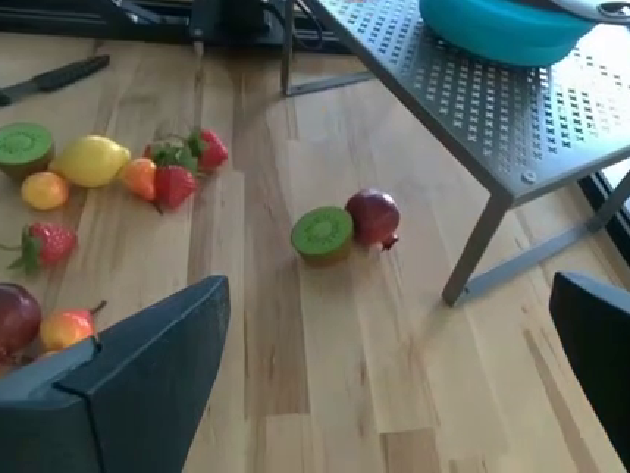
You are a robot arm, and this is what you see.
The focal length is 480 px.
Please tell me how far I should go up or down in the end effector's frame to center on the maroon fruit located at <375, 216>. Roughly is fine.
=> down 4 inches
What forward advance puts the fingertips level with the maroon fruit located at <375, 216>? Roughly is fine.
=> ~11 inches
